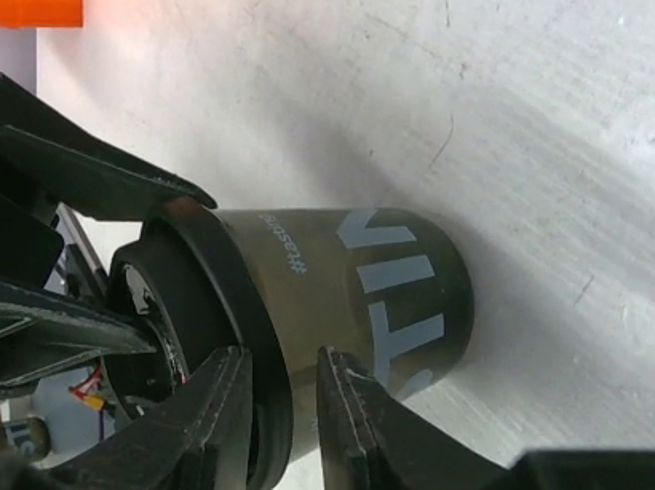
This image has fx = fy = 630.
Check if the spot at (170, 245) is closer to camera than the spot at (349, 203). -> yes
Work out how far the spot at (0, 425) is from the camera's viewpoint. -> Around 86.8 cm.
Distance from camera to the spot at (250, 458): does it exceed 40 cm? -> no
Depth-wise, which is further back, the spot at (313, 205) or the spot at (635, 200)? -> The spot at (313, 205).
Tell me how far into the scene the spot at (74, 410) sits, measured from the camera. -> Roughly 74.9 cm.
